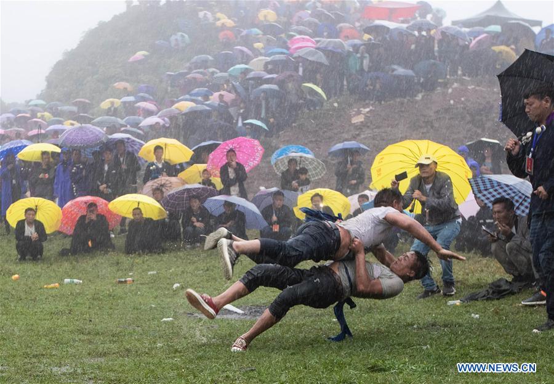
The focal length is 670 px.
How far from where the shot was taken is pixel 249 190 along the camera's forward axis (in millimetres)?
20219

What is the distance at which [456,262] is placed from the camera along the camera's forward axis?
40.1ft

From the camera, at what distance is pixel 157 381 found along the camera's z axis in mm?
5199

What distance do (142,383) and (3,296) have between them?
6.15 meters

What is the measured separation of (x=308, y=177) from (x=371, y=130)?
8.68 metres

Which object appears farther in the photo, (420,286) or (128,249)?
(128,249)

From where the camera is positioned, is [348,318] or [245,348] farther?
[348,318]

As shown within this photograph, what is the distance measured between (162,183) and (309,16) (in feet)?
79.8

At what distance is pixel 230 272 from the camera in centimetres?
592

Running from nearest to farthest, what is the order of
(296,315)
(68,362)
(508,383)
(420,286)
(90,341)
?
(508,383), (68,362), (90,341), (296,315), (420,286)

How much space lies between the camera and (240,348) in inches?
249

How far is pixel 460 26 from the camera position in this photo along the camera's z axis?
36.6 m

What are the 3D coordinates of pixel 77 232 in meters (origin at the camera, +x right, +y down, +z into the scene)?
(-4.40, 0.88, 14.82)

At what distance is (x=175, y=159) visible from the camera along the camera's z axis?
53.5 feet

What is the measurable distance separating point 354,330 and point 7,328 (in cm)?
402

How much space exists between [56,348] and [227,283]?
4.93 m

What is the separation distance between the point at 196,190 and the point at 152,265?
2.13 m

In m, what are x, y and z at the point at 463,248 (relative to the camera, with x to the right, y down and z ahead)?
(3.62, 1.09, 13.02)

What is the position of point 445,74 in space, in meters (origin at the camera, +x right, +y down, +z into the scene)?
(6.75, -4.72, 26.92)

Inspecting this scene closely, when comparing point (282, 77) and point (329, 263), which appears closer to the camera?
point (329, 263)

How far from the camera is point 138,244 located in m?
14.6

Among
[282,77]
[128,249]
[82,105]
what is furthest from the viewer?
[82,105]

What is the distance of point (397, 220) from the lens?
655cm
